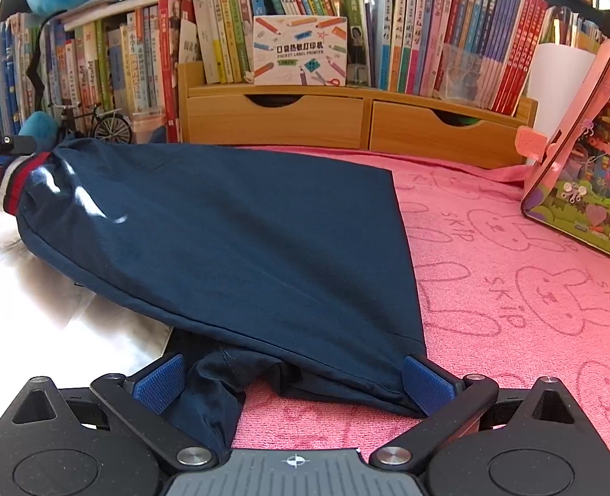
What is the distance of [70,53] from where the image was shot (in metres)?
0.370

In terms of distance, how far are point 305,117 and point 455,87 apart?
0.216m

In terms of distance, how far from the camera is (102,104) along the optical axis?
1.420ft

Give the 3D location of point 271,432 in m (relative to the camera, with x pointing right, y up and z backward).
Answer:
(-0.014, -0.075, -0.123)

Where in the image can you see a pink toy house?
[592,154]

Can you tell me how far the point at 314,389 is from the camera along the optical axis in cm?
12.7

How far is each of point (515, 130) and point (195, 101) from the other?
0.437 meters

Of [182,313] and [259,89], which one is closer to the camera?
[182,313]

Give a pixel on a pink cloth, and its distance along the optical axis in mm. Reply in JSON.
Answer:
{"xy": [515, 281], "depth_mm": 220}

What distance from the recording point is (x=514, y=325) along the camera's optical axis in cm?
18.2

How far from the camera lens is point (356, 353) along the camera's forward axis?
0.429ft

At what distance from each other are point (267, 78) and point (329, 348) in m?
0.365

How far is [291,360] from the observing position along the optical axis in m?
0.123

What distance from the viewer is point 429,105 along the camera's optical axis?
0.395 m

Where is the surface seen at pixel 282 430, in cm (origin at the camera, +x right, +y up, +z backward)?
(-0.9, -7.5, -12.4)

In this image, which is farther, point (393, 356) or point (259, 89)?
point (259, 89)

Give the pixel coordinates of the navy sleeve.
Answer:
(220, 236)

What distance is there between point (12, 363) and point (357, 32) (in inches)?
20.23

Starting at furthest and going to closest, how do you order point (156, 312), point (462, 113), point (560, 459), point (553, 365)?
point (462, 113)
point (553, 365)
point (156, 312)
point (560, 459)

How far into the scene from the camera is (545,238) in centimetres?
28.1
